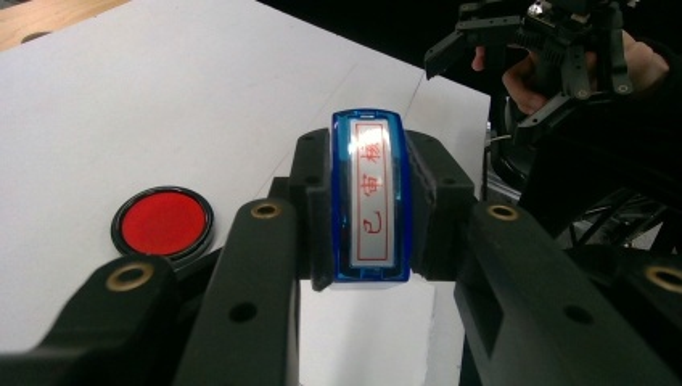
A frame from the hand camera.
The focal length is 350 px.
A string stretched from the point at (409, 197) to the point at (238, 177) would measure 0.25 metres.
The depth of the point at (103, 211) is 0.26 metres.
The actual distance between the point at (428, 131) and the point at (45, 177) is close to 0.38 metres.
